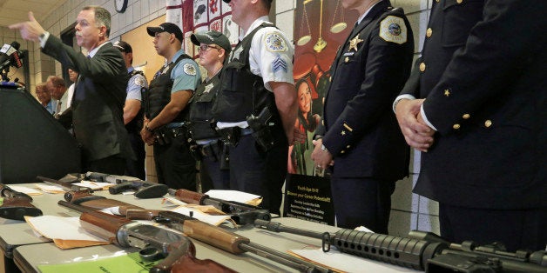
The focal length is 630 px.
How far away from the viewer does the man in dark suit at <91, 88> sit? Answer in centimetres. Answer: 373.7 centimetres
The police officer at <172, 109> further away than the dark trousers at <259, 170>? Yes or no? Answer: Yes
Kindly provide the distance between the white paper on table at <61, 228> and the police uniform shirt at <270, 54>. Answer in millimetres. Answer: 1592 millimetres
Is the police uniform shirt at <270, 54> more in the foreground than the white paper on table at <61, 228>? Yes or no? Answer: No
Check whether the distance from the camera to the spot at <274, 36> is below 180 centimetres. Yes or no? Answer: No
